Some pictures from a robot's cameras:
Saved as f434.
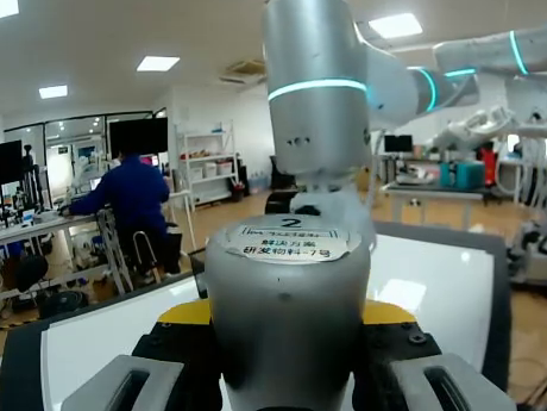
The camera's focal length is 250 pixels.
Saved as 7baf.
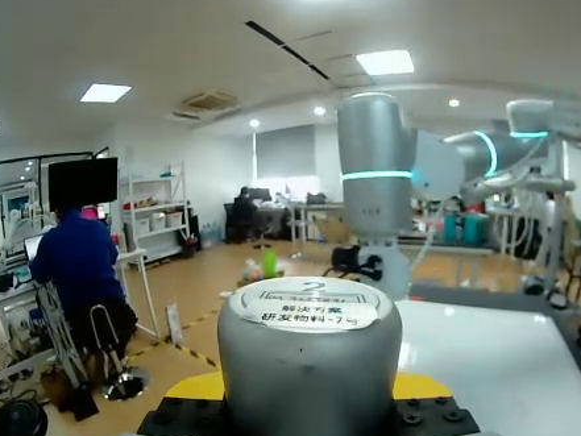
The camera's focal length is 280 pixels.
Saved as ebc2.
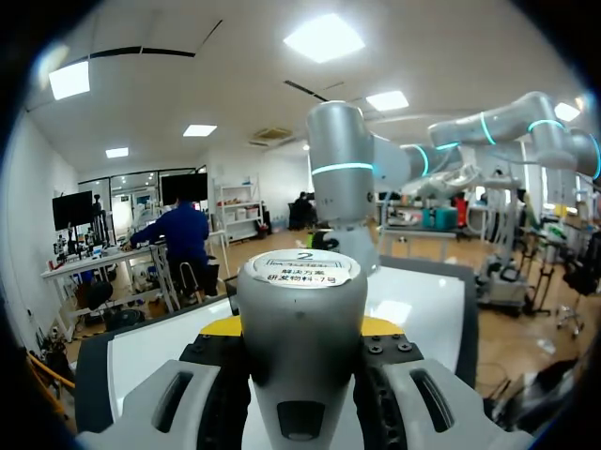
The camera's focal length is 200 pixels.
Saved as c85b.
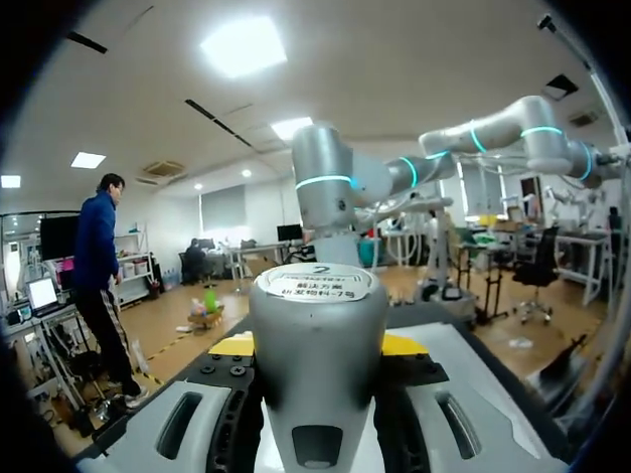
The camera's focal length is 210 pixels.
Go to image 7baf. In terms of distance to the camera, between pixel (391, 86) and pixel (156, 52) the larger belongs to pixel (391, 86).
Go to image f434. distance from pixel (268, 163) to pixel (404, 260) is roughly 5.65 metres
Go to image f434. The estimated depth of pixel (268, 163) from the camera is 6.06 metres.
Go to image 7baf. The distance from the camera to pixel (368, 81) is 3.55 metres.
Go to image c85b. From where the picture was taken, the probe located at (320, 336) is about 0.06 metres away.
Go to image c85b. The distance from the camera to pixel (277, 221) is 5.21 metres.
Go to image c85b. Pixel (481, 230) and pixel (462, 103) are 2.69 metres apart.
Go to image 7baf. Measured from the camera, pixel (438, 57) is 2.54 metres away.
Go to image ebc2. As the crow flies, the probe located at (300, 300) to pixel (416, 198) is 1.89 metres.
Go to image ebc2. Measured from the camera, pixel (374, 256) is 0.31 metres away.
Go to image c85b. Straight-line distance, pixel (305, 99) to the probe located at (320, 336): 2.81 metres.
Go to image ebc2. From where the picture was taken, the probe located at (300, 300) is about 0.07 metres away.
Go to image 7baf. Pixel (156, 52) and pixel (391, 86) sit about 3.09 metres from each other.
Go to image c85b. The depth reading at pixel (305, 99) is 2.26 metres.
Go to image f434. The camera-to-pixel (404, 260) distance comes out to 0.55 metres.
